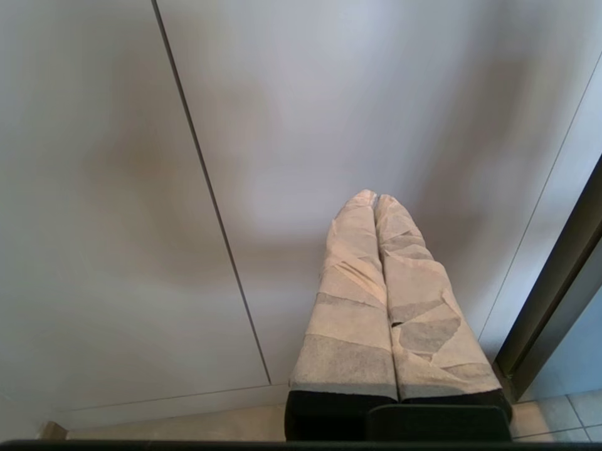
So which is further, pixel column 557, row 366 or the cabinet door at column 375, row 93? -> Pixel column 557, row 366.
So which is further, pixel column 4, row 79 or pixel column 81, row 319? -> Pixel column 81, row 319.
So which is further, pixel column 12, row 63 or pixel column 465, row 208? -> Pixel column 465, row 208.
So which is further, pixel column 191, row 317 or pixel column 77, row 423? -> Pixel column 77, row 423.
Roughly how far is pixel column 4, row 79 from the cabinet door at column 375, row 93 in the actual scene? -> Roughly 34.9 centimetres.
